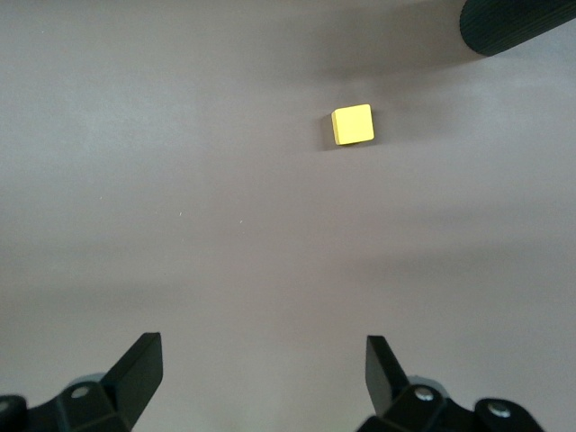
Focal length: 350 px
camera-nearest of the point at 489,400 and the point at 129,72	The point at 489,400.
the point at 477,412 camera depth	9.7 centimetres.
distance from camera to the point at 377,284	58.5 centimetres.
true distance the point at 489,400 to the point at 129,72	59.0 centimetres.
